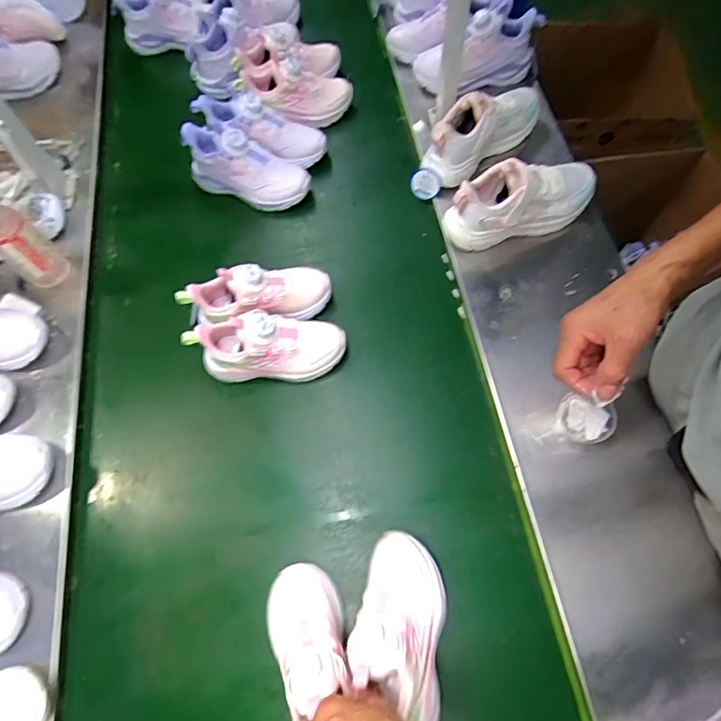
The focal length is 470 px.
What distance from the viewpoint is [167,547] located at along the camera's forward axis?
1.966 ft

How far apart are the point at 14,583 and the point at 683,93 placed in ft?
5.945

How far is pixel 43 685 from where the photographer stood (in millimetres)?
497

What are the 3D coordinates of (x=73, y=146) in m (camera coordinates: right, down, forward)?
(-0.532, -0.395, 0.868)

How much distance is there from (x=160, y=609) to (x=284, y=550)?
160 millimetres

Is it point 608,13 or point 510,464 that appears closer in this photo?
point 510,464

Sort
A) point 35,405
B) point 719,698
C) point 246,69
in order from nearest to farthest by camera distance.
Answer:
1. point 719,698
2. point 35,405
3. point 246,69

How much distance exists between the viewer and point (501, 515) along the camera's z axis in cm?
59.3

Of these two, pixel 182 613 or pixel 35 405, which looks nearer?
pixel 182 613

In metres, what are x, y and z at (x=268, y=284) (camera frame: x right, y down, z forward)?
(-0.127, -0.105, 0.649)

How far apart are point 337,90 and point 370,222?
25.6 centimetres

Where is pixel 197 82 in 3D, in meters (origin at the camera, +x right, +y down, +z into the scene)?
(-0.318, -0.542, 0.916)

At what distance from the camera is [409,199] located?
2.606ft

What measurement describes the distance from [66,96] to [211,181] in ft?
1.505

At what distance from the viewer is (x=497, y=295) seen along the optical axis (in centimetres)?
67.6

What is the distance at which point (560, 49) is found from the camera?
3.990 ft

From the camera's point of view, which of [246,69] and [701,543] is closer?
[701,543]

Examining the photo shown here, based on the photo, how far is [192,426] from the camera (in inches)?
26.62

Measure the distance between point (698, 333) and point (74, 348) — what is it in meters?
0.792

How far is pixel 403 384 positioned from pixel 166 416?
1.129 feet

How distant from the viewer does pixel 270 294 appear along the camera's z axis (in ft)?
2.131

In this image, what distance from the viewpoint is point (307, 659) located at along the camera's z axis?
0.466 meters

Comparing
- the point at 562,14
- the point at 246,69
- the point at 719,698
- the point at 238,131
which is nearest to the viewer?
the point at 719,698
